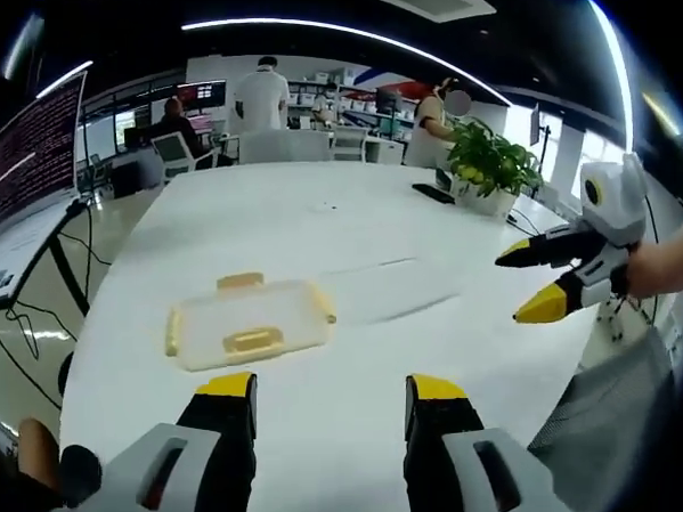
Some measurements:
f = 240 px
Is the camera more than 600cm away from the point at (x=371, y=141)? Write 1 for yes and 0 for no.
0
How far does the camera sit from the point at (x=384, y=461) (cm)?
Approximately 14.6cm.
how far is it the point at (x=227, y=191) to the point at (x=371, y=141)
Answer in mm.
About 3130mm apart.
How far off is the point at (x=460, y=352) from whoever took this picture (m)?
It's roughly 0.253m from the lens.
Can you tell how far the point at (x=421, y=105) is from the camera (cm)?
It's roughly 136.2cm from the lens.
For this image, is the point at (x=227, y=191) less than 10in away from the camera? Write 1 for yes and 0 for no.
0
